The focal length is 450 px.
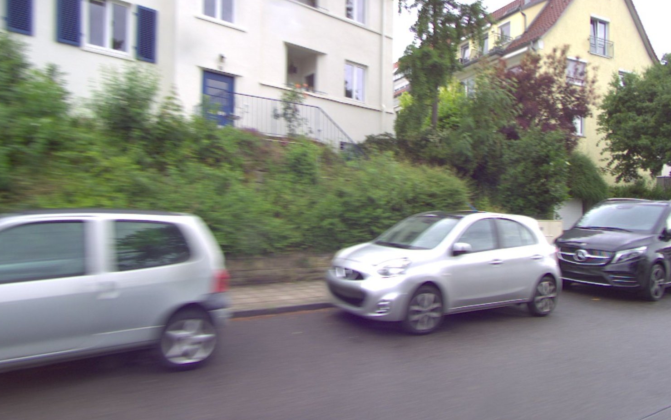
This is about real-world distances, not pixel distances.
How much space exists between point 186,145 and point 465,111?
922 cm

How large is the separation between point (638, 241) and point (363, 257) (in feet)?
19.5

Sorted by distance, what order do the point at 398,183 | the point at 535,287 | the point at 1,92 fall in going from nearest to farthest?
the point at 535,287, the point at 1,92, the point at 398,183

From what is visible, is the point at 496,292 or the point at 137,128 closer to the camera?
the point at 496,292

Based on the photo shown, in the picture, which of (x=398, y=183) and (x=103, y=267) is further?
(x=398, y=183)

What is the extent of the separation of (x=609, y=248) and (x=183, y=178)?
316 inches

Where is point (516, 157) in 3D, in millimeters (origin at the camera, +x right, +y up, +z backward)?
(5621, 1547, -14121)

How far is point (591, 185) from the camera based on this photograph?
1940cm

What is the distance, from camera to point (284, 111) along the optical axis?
1408 cm

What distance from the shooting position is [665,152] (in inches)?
758

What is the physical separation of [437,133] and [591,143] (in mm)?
16822

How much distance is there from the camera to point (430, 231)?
7494 mm

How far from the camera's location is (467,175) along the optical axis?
15285mm

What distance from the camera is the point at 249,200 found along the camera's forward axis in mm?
8424

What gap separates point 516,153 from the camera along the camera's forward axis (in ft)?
46.7

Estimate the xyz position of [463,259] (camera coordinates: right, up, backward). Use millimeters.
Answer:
(1703, -638, -6042)

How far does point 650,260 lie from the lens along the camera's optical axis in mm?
8534

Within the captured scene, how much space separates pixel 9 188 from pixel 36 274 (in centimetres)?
448

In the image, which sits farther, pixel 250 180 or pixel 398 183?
pixel 398 183

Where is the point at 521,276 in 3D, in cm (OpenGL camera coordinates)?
(273, -93, -667)

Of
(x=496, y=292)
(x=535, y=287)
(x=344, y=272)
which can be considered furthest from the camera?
(x=535, y=287)

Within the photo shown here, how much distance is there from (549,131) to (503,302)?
27.4ft

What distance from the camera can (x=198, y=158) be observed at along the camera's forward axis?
9.46 m
